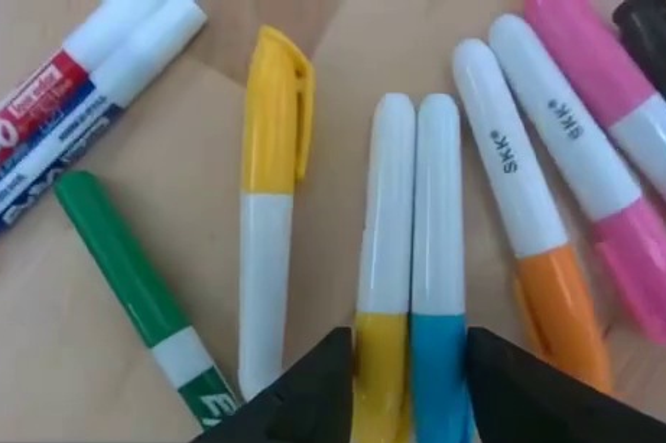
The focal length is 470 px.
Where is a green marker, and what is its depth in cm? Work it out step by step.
Position in the image: (137, 302)
Edge pixels: (125, 308), (165, 283)
Size in pixels = √((165 - 125)² + (308 - 283)²) = 47 px
True size ≈ 1.1 cm
Depth = focal length × true size / size in pixels = 470 × 1.1 / 47 = 11.0 cm
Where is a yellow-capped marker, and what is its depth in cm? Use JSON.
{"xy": [385, 260], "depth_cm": 10.4}
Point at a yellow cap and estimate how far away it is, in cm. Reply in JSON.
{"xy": [382, 397], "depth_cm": 10.4}
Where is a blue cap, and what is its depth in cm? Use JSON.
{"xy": [438, 411], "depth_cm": 10.1}
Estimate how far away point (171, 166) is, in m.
0.12
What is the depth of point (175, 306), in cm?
11.4
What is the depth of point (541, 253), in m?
0.10
